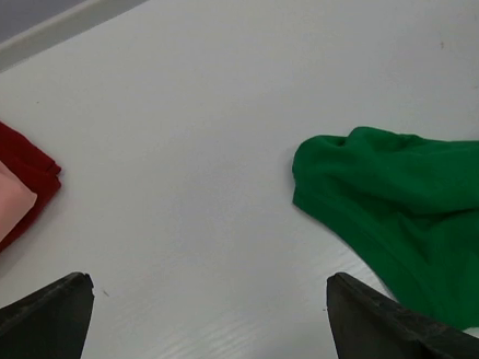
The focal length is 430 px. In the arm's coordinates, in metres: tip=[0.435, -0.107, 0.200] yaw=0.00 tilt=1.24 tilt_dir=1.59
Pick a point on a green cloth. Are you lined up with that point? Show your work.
Green cloth: pixel (460, 224)
Going straight down, the gripper lands at: (237, 336)
Gap right in the picture ≈ 0.162 m
Gap up in the picture ≈ 0.071 m
Picture right, in the arm's axes = (cos(yaw), sin(yaw)) = (cos(0.00), sin(0.00)) = (1.000, 0.000)
Picture up, in the arm's axes = (-sin(yaw), cos(yaw)) = (0.000, 1.000)
Move = gap right * picture right + gap up * picture up = 0.162 * (1.000, 0.000) + 0.071 * (0.000, 1.000) = (0.162, 0.071) m
New position = tip + move = (0.435, -0.107) + (0.162, 0.071) = (0.597, -0.036) m
Length of the move = sqrt(0.162^2 + 0.071^2) = 0.177 m
Lined up (within 0.02 m)? 0.177 >= 0.02, so no
